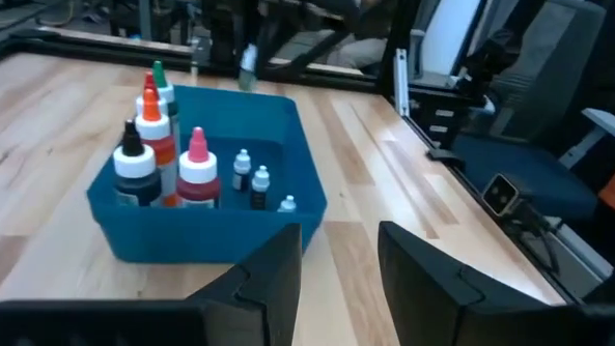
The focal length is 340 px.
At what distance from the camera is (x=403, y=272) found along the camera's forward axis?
0.081m

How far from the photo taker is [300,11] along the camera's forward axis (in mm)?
341

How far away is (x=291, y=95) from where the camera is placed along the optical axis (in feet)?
2.271

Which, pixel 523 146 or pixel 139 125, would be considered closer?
pixel 139 125

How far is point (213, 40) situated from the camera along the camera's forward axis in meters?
0.686

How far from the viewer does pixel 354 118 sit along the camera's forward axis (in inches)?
25.47

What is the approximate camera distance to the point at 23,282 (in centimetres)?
25.4

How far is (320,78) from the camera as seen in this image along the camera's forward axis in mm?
763

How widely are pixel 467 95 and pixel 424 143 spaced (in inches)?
13.46

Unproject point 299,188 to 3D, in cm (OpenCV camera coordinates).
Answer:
(-0.9, 1.7, 37.7)

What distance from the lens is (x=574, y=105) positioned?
4.989 ft

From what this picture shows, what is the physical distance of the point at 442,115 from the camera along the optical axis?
84.8 centimetres

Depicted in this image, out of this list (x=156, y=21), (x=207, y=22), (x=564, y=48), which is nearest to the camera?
(x=207, y=22)

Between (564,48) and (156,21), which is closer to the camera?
(564,48)

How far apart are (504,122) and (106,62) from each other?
5.488 ft

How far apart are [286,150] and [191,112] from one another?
143 millimetres

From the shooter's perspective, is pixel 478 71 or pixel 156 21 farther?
pixel 156 21

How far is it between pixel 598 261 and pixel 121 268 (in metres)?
2.211

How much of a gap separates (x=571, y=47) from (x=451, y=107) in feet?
3.511

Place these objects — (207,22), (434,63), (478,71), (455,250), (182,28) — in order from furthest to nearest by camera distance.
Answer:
(434,63), (182,28), (478,71), (207,22), (455,250)

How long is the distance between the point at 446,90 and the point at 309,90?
37.0cm

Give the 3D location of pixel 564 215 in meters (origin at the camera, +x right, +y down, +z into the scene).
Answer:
(0.970, 0.162, 1.235)

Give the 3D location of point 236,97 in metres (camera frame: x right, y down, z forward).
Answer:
(-0.098, -0.105, 0.471)
